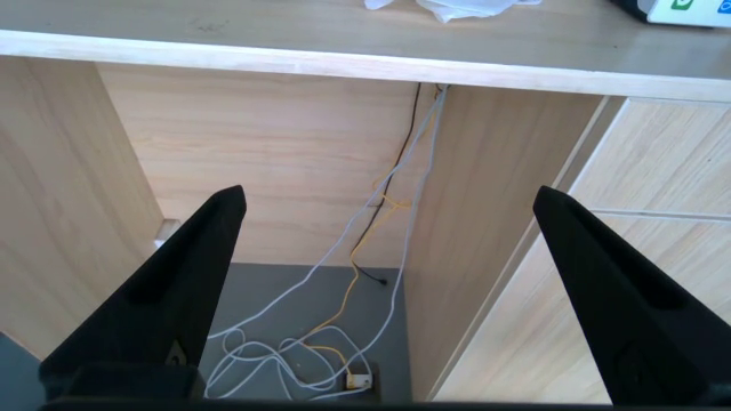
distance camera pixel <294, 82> 84.3cm.
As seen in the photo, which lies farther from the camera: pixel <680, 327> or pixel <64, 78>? Pixel <64, 78>.
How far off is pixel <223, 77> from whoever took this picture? 83.7cm.
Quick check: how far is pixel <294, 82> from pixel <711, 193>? 73.3cm.
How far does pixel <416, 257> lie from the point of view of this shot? 108.2cm.
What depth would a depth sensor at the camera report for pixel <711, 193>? 37.1cm.
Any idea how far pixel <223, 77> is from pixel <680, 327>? 90.7cm.
